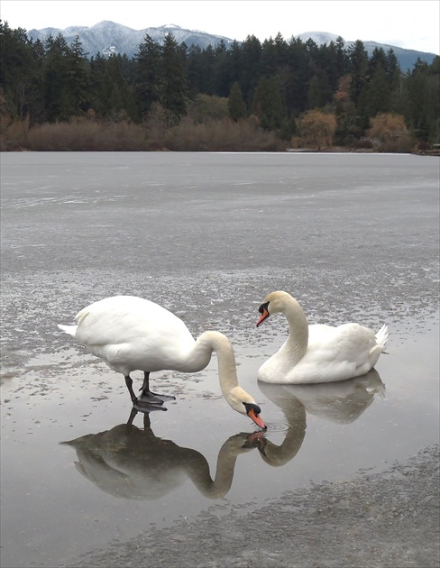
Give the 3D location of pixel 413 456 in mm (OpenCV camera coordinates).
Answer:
(926, 827, 4238)

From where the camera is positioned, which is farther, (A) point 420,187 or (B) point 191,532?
(A) point 420,187

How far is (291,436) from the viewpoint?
4539 millimetres

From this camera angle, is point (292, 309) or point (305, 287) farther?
point (305, 287)

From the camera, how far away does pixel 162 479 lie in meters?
3.96

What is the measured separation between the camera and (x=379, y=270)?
31.4 feet

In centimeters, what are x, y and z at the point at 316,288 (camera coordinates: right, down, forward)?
(92, 4, 844)

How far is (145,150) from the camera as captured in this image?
70875 millimetres

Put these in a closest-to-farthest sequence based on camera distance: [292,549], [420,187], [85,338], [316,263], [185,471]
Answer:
[292,549], [185,471], [85,338], [316,263], [420,187]

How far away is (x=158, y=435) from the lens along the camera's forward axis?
14.9 feet

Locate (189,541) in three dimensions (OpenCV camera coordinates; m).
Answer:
(-0.11, 0.97, 3.34)

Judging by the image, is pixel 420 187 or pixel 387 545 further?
pixel 420 187

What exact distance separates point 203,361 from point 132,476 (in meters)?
0.92

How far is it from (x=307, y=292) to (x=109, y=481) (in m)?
4.54

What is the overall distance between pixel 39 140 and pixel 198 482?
65.0 metres

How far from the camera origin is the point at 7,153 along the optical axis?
5869 centimetres

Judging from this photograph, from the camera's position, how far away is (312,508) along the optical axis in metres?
3.65

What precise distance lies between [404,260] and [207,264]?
232 cm

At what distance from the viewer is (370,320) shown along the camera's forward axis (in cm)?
700

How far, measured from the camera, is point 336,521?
3561mm

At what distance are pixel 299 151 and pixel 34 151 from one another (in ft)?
82.3

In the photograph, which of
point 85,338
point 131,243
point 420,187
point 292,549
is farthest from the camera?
point 420,187

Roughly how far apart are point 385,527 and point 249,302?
4.36 meters
